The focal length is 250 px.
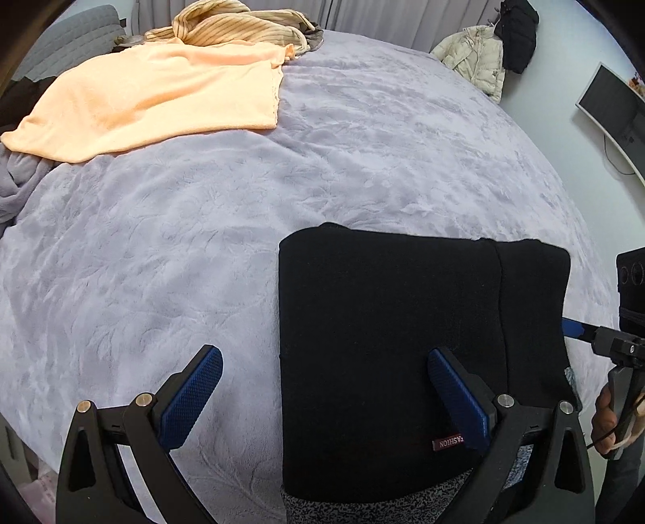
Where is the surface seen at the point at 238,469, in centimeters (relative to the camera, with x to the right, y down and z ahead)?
(-5.7, 12.9, 12.0)

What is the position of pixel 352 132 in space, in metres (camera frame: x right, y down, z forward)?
(0.042, -0.206, 0.317)

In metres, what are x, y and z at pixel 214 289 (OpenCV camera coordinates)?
(-0.084, 0.011, 0.179)

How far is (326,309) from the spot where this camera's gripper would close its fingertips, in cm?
2.4

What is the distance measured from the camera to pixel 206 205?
221mm

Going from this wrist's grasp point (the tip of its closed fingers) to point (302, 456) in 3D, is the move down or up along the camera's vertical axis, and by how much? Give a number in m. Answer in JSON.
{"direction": "down", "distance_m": 0.063}

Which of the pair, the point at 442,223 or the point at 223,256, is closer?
the point at 223,256

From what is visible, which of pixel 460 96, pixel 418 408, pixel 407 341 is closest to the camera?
pixel 418 408

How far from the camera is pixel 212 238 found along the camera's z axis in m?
0.203

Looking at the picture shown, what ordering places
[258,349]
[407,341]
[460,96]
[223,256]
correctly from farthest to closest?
[460,96] → [223,256] → [258,349] → [407,341]

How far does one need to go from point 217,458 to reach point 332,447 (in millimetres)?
82

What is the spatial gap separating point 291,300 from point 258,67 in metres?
0.494

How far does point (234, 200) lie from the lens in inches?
8.98

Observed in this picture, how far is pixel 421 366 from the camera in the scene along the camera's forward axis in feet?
0.426

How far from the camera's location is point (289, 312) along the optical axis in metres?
0.152

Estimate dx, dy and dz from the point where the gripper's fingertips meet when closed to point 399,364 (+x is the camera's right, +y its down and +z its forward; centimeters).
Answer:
(4.3, 1.6, 0.1)

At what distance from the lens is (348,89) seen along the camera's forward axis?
374mm

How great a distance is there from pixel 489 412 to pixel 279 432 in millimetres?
128

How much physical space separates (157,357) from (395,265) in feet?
0.605

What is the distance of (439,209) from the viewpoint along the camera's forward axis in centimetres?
26.4

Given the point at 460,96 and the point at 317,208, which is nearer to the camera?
the point at 317,208

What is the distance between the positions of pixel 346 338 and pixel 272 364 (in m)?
0.057

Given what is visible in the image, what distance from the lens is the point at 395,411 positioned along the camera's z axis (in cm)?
11.7

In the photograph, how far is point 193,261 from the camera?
0.189 m

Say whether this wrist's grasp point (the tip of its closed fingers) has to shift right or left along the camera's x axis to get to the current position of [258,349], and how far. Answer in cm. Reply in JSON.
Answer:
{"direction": "left", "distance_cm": 4.5}

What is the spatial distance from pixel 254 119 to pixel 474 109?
68.1 centimetres

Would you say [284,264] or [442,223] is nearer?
[284,264]
